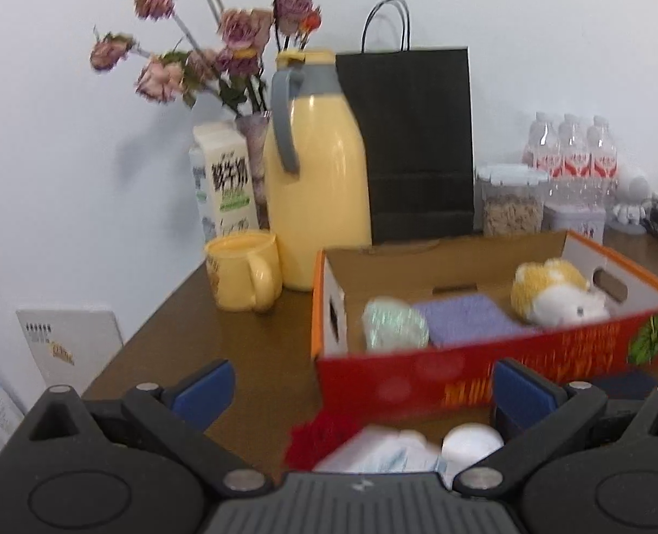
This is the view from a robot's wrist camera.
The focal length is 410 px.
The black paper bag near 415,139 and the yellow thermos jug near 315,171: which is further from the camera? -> The black paper bag
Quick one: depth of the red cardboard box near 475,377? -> 26.9 centimetres
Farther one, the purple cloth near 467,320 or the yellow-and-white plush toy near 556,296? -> The purple cloth
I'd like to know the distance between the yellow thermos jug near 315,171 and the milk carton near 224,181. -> 17.0 centimetres
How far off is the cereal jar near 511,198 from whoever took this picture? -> 58.6 centimetres
